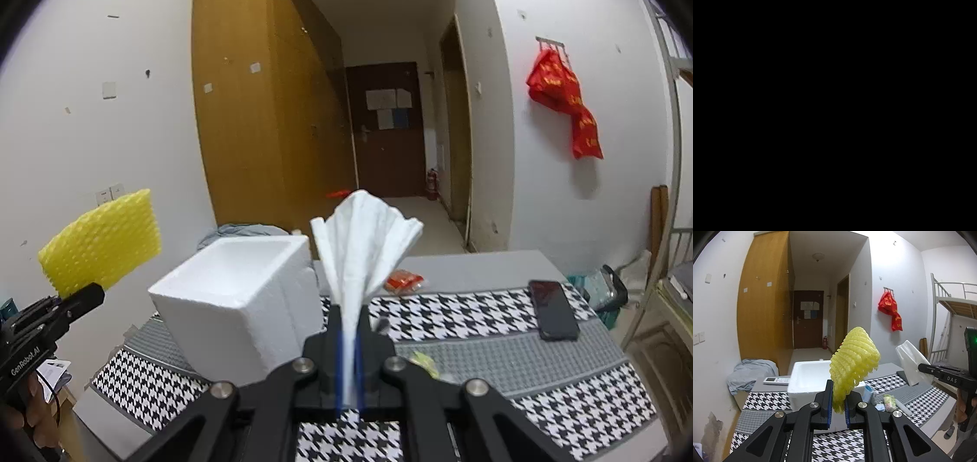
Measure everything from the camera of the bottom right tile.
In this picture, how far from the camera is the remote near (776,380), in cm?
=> 49.8cm
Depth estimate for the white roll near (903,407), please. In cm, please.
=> 33.2cm
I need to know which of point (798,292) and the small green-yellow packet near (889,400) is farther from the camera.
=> point (798,292)
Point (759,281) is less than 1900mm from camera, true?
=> yep
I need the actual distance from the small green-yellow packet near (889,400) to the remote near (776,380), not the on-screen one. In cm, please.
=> 51.7cm
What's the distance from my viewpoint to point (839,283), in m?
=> 2.608m
